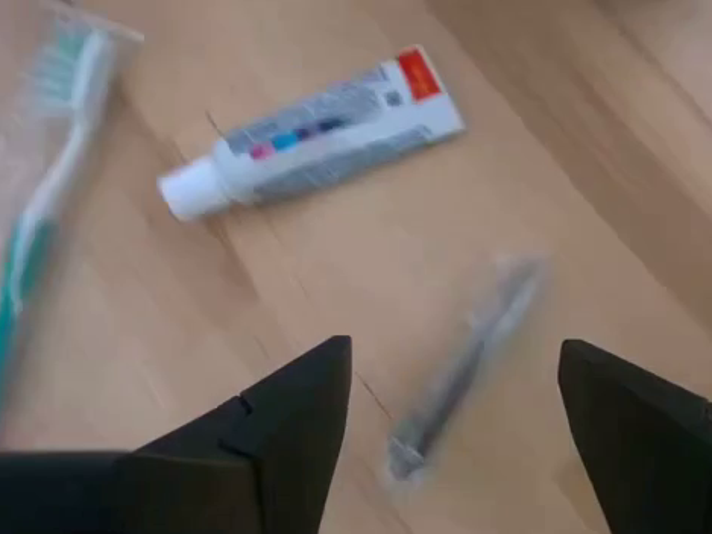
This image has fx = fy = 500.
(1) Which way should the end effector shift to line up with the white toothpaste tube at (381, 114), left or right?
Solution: left
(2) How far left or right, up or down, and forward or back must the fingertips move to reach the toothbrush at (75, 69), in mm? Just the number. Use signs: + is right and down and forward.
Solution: [-135, -62, 95]
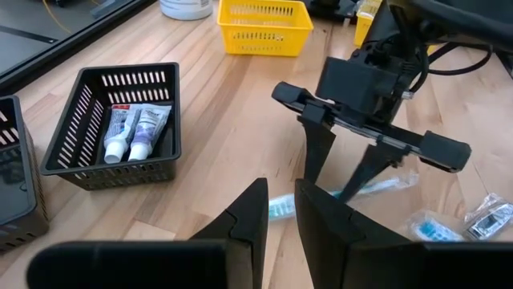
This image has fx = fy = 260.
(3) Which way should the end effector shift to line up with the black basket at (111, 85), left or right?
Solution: left
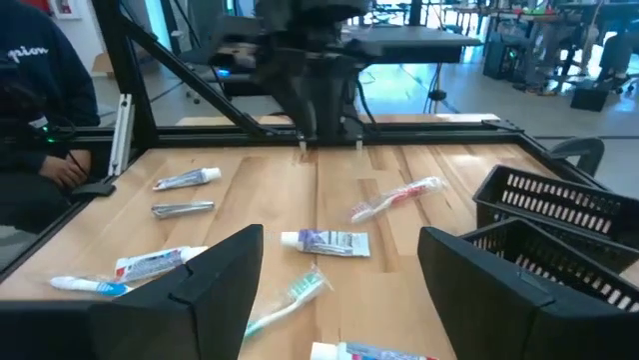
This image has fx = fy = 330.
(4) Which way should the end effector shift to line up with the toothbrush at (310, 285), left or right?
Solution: left
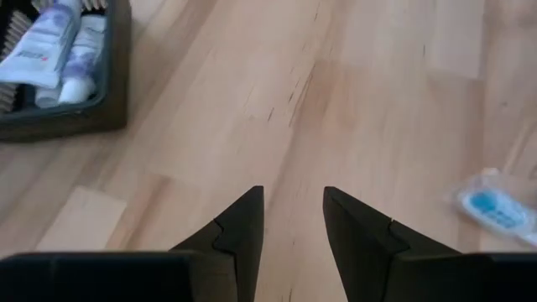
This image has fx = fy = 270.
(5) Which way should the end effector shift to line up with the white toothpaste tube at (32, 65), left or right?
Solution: left
